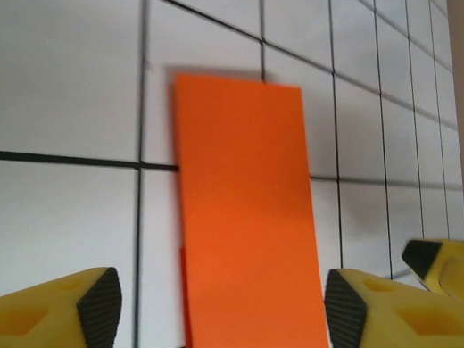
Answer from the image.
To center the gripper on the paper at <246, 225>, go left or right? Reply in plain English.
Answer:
With respect to the fingers, the paper at <246, 225> is located on the right.
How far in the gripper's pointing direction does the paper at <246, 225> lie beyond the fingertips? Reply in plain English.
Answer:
The paper at <246, 225> lies ahead of the gripper tips, along the gripper axis, by 11.5 centimetres.
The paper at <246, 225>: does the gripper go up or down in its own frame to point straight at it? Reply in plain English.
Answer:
In the end effector's frame, pointing straight at the paper at <246, 225> requires the gripper to move down.
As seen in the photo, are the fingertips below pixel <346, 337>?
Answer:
No.
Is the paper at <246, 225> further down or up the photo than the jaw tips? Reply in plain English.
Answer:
In the photo, the paper at <246, 225> appears further up.
